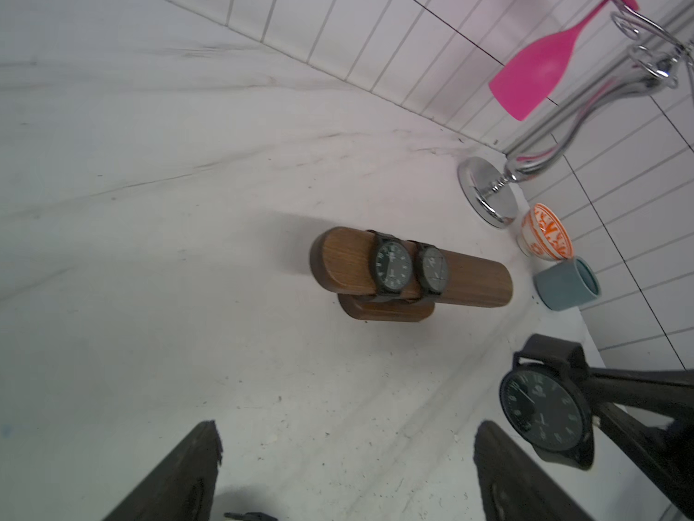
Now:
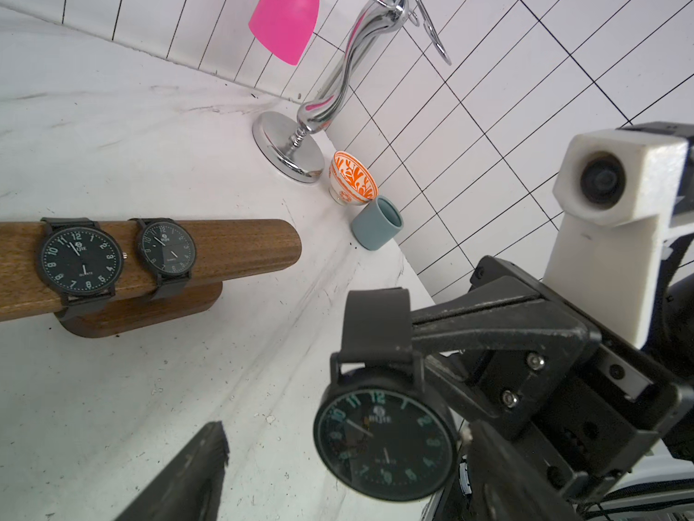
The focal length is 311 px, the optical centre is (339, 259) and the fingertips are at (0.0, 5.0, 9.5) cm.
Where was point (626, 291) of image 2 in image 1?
out of view
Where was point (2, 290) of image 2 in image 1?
[354, 274]
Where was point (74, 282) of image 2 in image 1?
[386, 280]
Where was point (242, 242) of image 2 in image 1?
[472, 276]
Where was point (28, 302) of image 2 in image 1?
[363, 286]
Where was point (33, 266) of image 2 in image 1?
[368, 263]
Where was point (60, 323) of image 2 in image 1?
[337, 300]
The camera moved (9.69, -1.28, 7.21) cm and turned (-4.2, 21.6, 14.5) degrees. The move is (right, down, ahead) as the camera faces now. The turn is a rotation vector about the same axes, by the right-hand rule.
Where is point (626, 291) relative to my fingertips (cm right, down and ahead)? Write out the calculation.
Match in image 1: out of view, so can't triangulate
Estimated depth ≈ 13.0 cm
Right of the camera = (x - centre x) × depth / focal length = (626 - 339) × 13.0 / 311 = 12.0 cm
Down from the camera = (y - centre y) × depth / focal length = (291 - 259) × 13.0 / 311 = 1.3 cm
From the fingertips = (right, down, depth) - fingertips = (12.0, 1.3, 13.0) - (0.0, 5.0, 9.5) = (12.0, -3.7, 3.5) cm
Between the fingers? no
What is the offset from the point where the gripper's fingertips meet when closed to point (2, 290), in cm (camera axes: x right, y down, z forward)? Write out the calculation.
Match in image 1: (354, 274)
Lens distortion: small
Without the rotation = (354, 274) rotated by (4.2, -21.6, -14.5) degrees = (235, 262)
Disparity in x = 235 - 2 = 233 px
Pixels from centre = 235 - 339 = -104 px
Depth = (focal length × move right - pixels from centre × move ahead) / disparity = (311 × 9.69 - (-104) × 7.21) / 233 = (3013.59 - (-749.84)) / 233 = 3763.43 / 233 = 16.2 cm
Right of the camera ≈ -17.7 cm
Down from the camera ≈ 1.5 cm
From the fingertips = (right, down, depth) - fingertips = (-17.7, 1.5, 16.2) - (0.0, 5.0, 9.5) = (-17.7, -3.5, 6.7) cm
Between the fingers? no
